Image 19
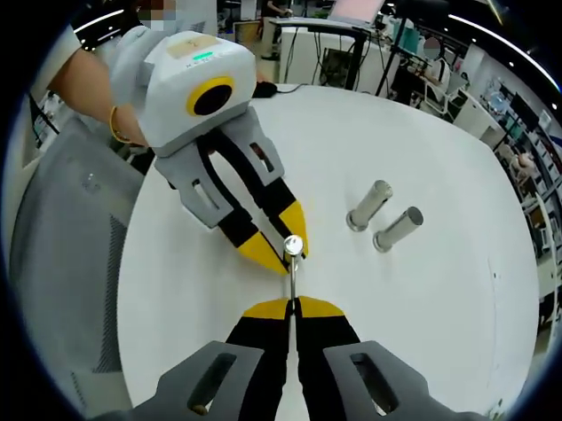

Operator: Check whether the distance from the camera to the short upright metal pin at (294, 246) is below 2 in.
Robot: nope
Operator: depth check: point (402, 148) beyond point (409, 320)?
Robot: yep
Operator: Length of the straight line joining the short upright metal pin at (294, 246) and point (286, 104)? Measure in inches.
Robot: 11.6 in
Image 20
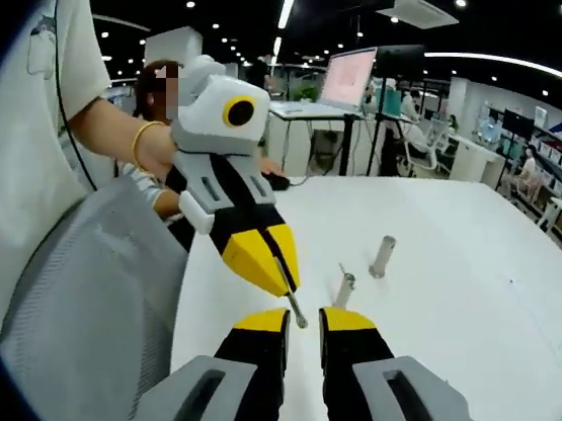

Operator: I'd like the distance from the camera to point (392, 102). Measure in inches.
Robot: 59.0 in
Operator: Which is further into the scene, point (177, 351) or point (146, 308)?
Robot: point (146, 308)
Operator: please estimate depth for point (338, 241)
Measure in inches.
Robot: 13.9 in
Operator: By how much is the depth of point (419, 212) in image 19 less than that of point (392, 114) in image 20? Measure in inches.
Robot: 55.6 in
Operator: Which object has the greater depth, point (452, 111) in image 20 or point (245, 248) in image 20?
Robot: point (452, 111) in image 20
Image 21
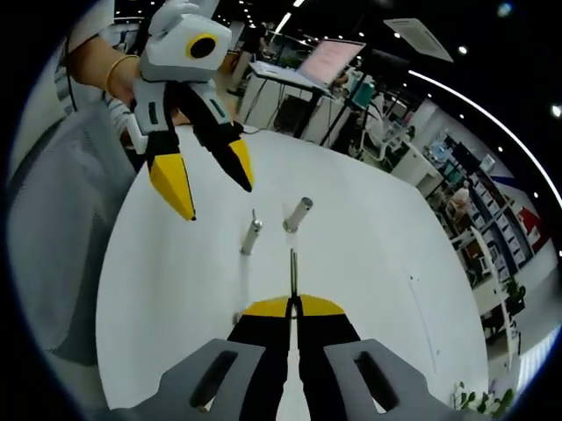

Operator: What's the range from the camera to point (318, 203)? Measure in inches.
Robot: 15.4 in
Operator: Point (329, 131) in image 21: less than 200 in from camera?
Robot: yep
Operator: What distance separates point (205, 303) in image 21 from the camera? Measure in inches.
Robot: 7.2 in
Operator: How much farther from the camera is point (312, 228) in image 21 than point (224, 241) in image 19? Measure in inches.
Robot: 5.9 in
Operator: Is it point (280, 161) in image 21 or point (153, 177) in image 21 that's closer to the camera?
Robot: point (153, 177) in image 21
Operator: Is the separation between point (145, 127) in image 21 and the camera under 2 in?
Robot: nope
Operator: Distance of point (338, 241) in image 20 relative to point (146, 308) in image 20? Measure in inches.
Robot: 12.4 in
